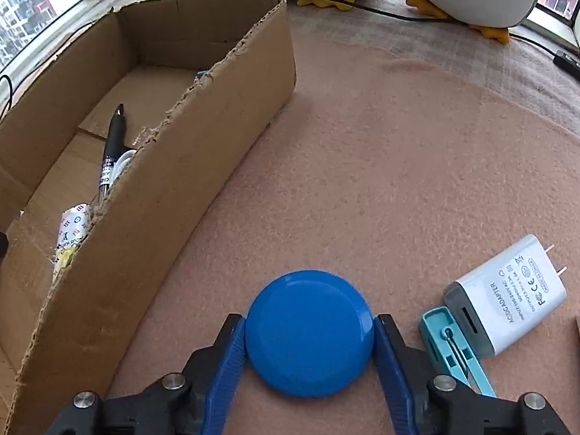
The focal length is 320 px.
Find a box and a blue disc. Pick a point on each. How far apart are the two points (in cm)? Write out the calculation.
Box: at (50, 341), depth ≈ 7.1 cm
Blue disc: at (307, 329), depth ≈ 11.2 cm
Gap in the image plane ≈ 8.2 cm
Depth gap = 11.2 - 7.1 = 4.1 cm
Total distance = √(gap in the image plane² + depth gap²) = √(8.2² + 4.1²) = 9.2 cm
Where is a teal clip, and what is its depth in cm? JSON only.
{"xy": [446, 345], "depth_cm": 10.6}
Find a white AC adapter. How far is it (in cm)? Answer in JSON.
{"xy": [505, 297], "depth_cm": 10.4}
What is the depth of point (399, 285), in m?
0.132
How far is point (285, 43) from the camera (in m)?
0.138
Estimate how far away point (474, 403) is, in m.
0.065
